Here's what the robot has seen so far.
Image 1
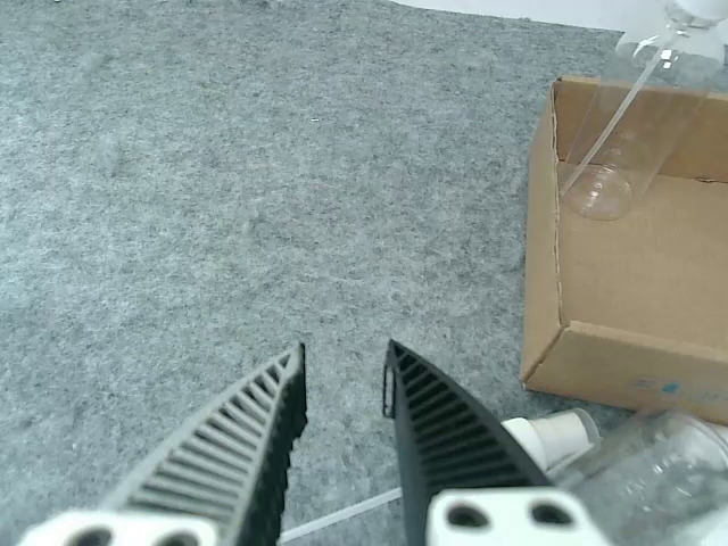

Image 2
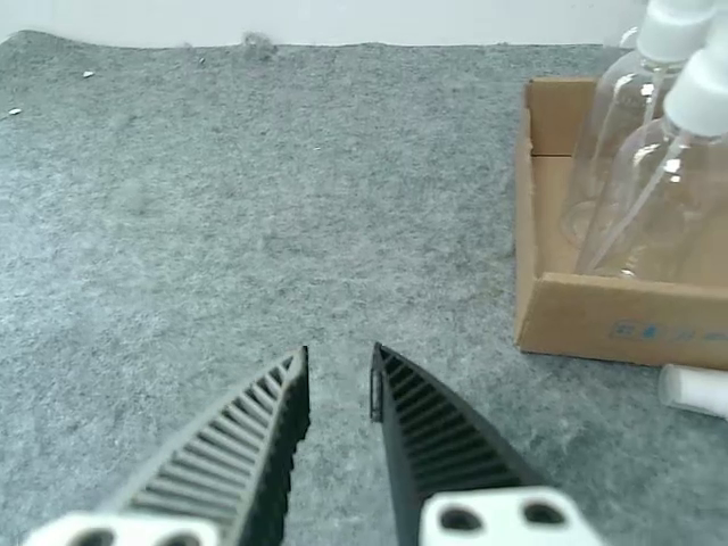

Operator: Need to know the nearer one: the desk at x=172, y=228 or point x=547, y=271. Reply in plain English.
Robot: From the camera's viewpoint, the closer of the desk at x=172, y=228 and point x=547, y=271 is point x=547, y=271.
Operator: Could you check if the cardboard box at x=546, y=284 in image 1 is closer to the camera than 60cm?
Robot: yep
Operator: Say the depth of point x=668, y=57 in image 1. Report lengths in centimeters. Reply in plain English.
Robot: The depth of point x=668, y=57 in image 1 is 24.8cm.
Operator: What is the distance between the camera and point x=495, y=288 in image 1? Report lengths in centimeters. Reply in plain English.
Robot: The depth of point x=495, y=288 in image 1 is 28.9cm.
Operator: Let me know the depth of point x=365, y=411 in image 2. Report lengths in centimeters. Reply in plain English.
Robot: The distance between the camera and point x=365, y=411 in image 2 comes out to 23.1cm.
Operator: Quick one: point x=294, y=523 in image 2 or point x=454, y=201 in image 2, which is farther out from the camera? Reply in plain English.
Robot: Given point x=454, y=201 in image 2 and point x=294, y=523 in image 2, the farther one from the lens is point x=454, y=201 in image 2.
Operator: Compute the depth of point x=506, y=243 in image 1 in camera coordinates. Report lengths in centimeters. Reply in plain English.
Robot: Point x=506, y=243 in image 1 lies at roughly 30.7cm from the camera.
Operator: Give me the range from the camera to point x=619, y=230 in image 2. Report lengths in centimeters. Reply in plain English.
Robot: Point x=619, y=230 in image 2 has a depth from the camera of 21.9cm.
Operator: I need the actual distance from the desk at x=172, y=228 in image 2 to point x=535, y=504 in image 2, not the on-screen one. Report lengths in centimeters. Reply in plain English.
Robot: The desk at x=172, y=228 in image 2 and point x=535, y=504 in image 2 sit about 29.5cm from each other.
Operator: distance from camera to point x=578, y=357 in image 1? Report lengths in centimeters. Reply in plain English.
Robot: In camera coordinates, point x=578, y=357 in image 1 has a depth of 21.6cm.
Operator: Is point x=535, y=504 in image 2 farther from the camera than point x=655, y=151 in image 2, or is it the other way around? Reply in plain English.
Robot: Measured from the camera, the farther of point x=535, y=504 in image 2 and point x=655, y=151 in image 2 is point x=655, y=151 in image 2.
